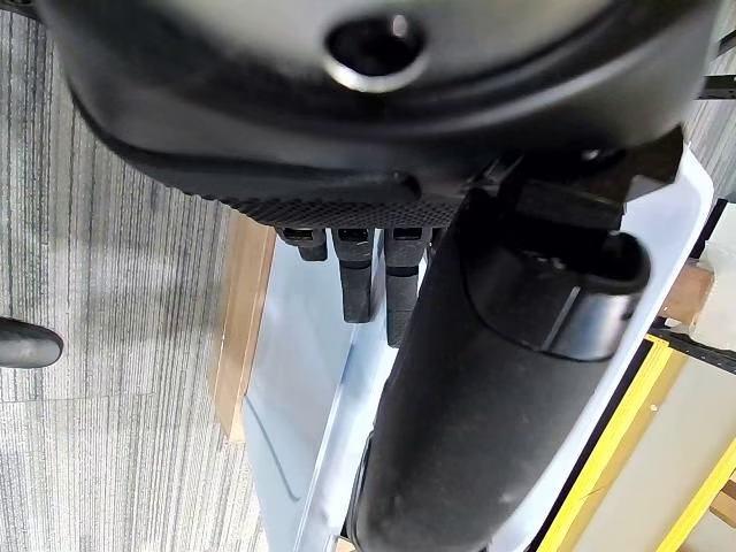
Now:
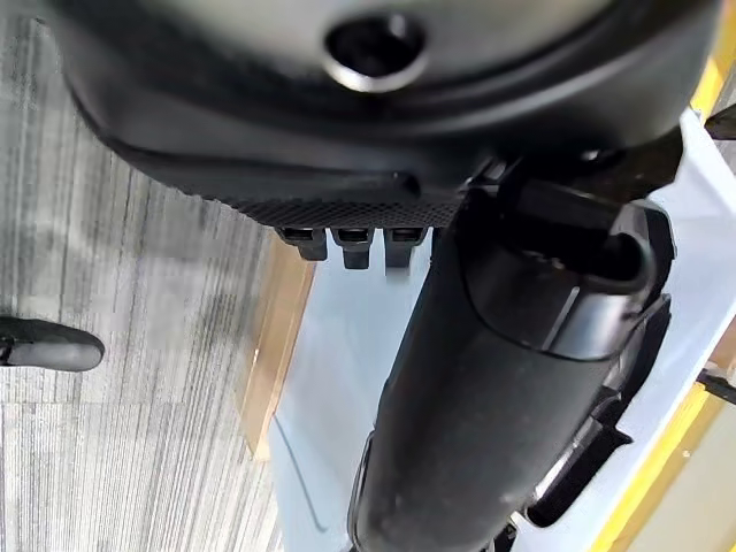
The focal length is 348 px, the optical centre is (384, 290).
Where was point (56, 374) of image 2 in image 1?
[15, 372]
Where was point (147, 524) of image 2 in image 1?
[130, 517]
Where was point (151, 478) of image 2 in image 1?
[127, 471]
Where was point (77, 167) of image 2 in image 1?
[13, 152]
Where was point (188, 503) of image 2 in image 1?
[169, 492]
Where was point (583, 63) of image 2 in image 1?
on the gripper
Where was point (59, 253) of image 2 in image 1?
[2, 245]
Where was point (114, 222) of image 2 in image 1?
[58, 209]
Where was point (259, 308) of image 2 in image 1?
[224, 292]
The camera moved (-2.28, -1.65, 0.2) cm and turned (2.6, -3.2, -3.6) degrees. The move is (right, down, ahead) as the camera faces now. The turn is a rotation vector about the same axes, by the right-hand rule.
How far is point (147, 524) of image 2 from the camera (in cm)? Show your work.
In image 1: (130, 517)
Lens distortion: small
Corrected for the turn = (130, 517) rotated by (-2.6, 3.2, 3.6) degrees = (138, 515)
Shift in x = 138 - 147 = -9 px, too small to triangulate
Depth ≈ 67.2 cm
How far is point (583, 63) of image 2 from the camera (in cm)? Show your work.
In image 1: it moves with the camera, so can't triangulate
Depth ≈ 4.2 cm
